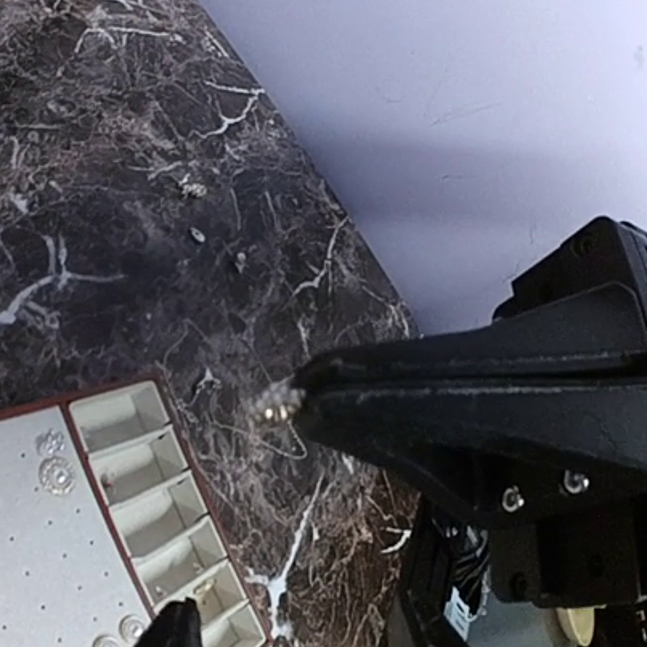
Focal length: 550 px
If the gripper pulled the tiny sparkly silver stud located at (58, 479) sideways toward itself, which way would the tiny sparkly silver stud located at (58, 479) slide, right or left, from the camera's view? right
From the wrist camera's view, if the gripper slides right, is it moving away from or toward the tiny sparkly silver stud located at (58, 479)? away from
